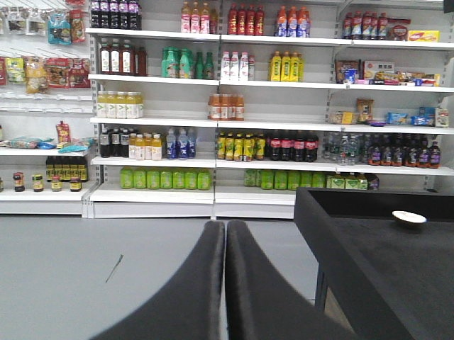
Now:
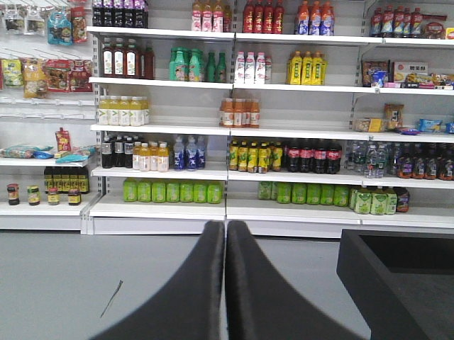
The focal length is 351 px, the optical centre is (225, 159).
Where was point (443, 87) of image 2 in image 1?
[406, 83]
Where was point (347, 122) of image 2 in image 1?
[323, 116]
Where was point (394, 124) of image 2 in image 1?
[364, 117]
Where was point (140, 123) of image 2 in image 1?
[135, 116]
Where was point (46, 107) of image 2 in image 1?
[47, 102]
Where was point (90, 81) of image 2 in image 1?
[89, 77]
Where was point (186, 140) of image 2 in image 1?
[178, 132]
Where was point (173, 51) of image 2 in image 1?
[164, 50]
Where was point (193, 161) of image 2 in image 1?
[184, 151]
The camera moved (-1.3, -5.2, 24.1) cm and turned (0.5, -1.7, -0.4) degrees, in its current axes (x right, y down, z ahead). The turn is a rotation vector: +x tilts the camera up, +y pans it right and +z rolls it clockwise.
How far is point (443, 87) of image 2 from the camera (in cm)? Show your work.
In image 1: (406, 83)
Lens distortion: small
With the camera's turn undone = (406, 83) rotated by (-0.5, 1.7, 0.4) degrees = (420, 86)
Disparity in x = 420 - 443 = -23 px
Pixels from centre = 420 - 225 = 195 px
Depth = (focal length · move right - pixels from centre · move ahead) / disparity = (351 · (-1.3) - 195 · 24.1) / (-23) = (-456.3 - 4699.5) / (-23) = -5155.8 / (-23) = 224.2 cm
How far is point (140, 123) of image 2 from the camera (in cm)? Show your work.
In image 1: (135, 116)
Lens distortion: small
With the camera's turn undone = (135, 116) rotated by (-0.5, 1.7, 0.4) degrees = (146, 119)
Disparity in x = 146 - 140 = 6 px, too small to triangulate
Estimated depth ≈ 224.6 cm
